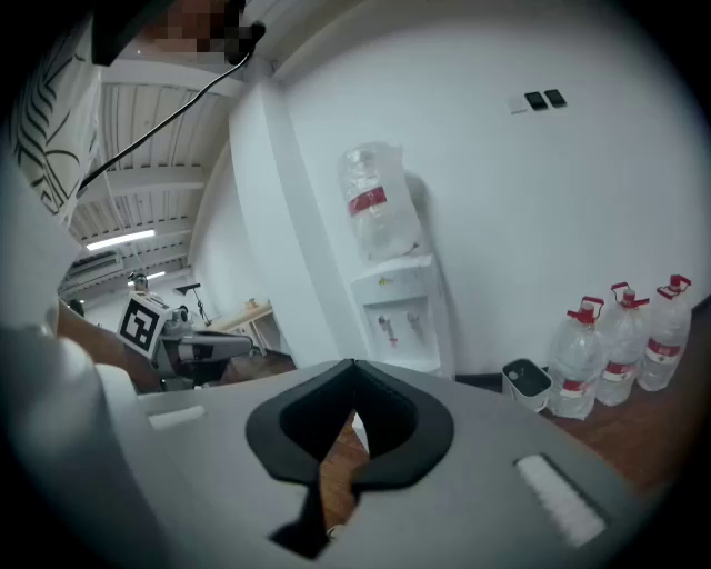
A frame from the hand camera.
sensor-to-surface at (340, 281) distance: 101.4 centimeters
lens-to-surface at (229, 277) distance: 208.3 centimeters
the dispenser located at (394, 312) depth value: 59.3 centimeters
